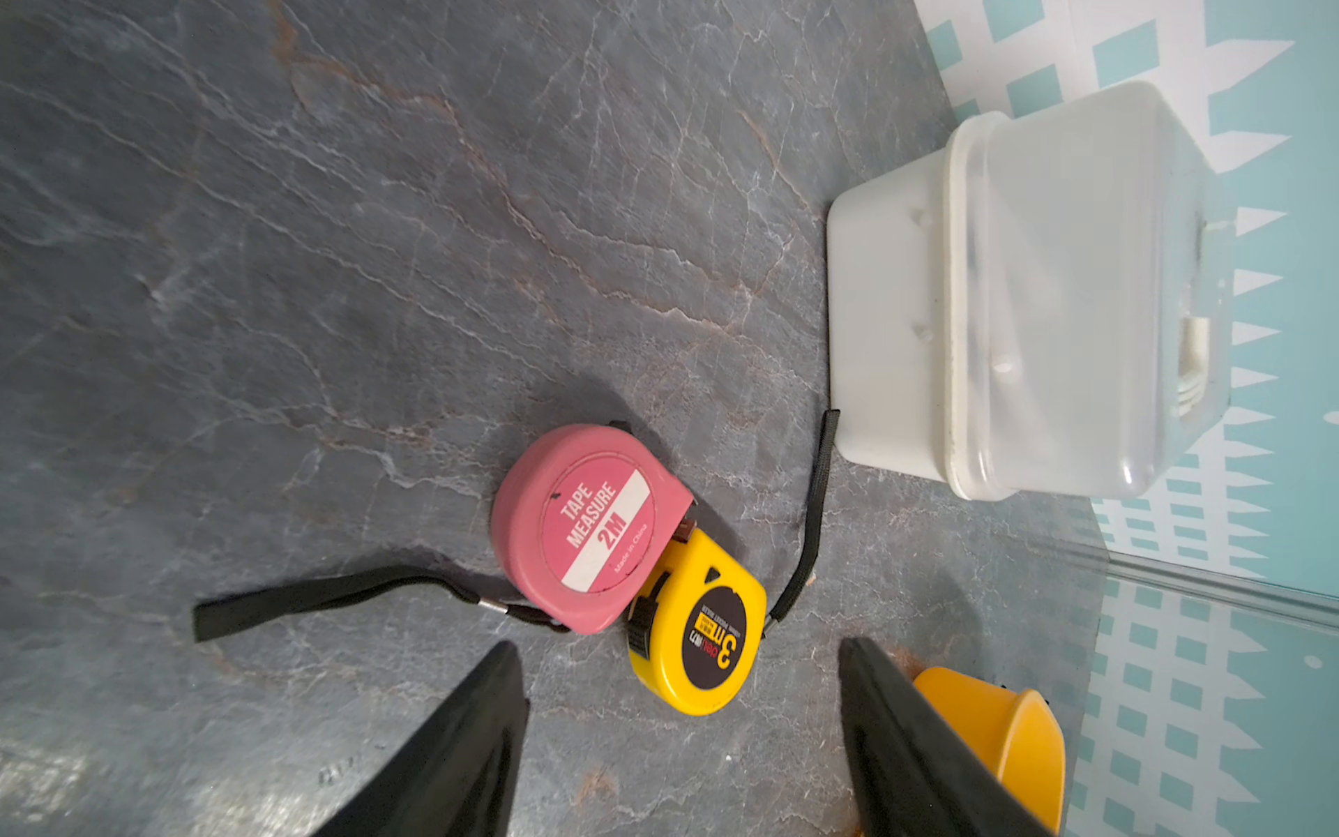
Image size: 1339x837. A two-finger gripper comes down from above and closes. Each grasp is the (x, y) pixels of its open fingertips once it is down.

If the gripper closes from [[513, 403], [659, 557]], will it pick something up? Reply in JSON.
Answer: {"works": true}

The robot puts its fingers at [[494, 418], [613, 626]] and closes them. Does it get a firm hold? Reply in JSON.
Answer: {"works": true}

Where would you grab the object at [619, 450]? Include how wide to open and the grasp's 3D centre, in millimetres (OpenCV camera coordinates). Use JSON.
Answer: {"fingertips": [[515, 656], [611, 398]], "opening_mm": 86, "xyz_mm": [-38, 37, 161]}

